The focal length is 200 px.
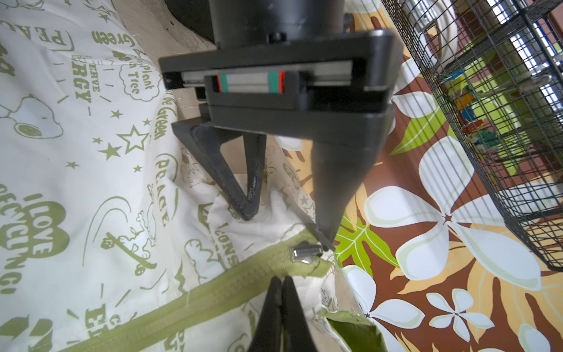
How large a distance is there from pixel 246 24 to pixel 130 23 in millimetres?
318

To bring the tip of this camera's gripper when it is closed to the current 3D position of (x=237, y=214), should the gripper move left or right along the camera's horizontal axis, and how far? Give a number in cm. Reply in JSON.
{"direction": "left", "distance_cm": 3.0}

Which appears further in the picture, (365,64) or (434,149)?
(434,149)

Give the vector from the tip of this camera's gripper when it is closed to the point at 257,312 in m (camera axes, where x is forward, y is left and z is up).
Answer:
(0.009, 0.013, -0.017)

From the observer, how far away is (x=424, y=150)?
0.35m

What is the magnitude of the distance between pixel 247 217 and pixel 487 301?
1.565ft

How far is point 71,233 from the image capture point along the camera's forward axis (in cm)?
14.3

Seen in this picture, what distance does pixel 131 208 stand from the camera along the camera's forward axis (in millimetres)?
166

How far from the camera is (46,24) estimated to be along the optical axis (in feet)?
0.58

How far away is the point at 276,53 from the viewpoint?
57 mm

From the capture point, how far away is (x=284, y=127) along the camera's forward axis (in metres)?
0.07

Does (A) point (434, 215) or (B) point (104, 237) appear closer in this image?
(B) point (104, 237)

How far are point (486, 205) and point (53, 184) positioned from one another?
1.771ft

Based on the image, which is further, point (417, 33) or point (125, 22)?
point (125, 22)

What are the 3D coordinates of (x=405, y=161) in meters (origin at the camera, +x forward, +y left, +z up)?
(0.370, -0.235, 0.025)

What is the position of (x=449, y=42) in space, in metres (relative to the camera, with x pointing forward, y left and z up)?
(0.218, -0.189, 0.137)

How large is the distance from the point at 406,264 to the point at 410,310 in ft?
0.32

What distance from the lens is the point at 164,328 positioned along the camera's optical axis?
125 millimetres

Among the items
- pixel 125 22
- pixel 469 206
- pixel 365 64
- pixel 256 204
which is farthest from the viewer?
pixel 469 206

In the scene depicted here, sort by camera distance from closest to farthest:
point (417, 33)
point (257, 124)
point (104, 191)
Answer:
point (257, 124), point (104, 191), point (417, 33)

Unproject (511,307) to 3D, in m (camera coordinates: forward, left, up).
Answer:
(0.332, -0.390, -0.208)

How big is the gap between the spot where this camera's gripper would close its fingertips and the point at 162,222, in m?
0.10

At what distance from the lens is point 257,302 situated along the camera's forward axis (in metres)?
0.11

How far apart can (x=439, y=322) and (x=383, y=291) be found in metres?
0.10

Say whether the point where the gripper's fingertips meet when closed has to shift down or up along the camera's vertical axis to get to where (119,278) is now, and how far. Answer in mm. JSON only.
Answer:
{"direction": "down", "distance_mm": 21}

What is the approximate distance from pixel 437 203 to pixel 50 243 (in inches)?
19.48

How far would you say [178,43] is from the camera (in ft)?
1.08
